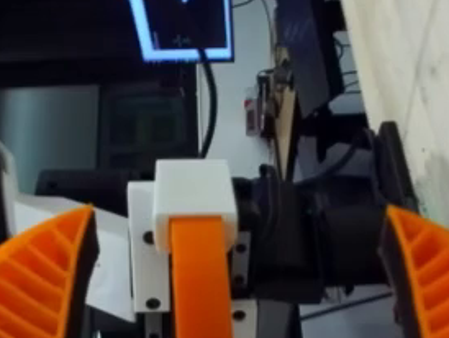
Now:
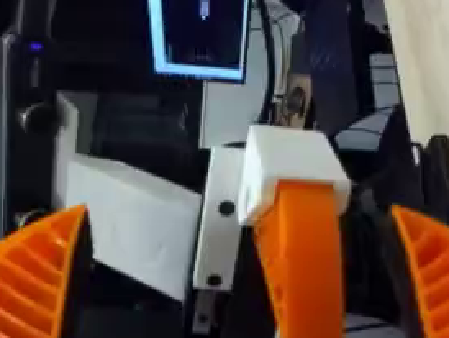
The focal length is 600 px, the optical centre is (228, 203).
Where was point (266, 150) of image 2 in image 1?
[165, 195]
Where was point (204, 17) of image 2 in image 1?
[185, 0]
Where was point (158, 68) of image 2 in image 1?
[146, 56]
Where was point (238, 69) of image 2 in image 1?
[226, 48]
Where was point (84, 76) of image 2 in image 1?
[76, 70]
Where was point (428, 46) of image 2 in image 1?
[374, 32]
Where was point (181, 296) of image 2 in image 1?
[132, 318]
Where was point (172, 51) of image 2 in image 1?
[158, 38]
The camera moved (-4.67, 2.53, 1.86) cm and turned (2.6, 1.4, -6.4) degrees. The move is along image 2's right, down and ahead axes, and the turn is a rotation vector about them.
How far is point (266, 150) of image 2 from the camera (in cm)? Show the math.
Match in image 1: (165, 195)
Lens distortion: small
With the camera's turn undone = (165, 195) rotated by (-2.6, -1.4, 6.4) degrees = (150, 214)
Parallax in x = 150 - 266 = -116 px
Pixels from centre = 150 - 228 = -78 px
Depth = (focal length * move right - pixels from centre * move ahead) / parallax = (600 * (-4.67) - (-78) * 1.86) / (-116) = (-2802 - (-145.08)) / (-116) = -2656.92 / (-116) = 22.9 cm
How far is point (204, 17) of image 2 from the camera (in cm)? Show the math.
Match in image 1: (185, 0)
Lens distortion: small
With the camera's turn undone = (185, 0) rotated by (-2.6, -1.4, 6.4) degrees = (192, 25)
Parallax in x = 192 - 204 = -12 px
Pixels from centre = 192 - 228 = -36 px
Depth = (focal length * move right - pixels from centre * move ahead) / parallax = (600 * (-4.67) - (-36) * 1.86) / (-12) = (-2802 - (-66.96)) / (-12) = -2735.04 / (-12) = 227.9 cm
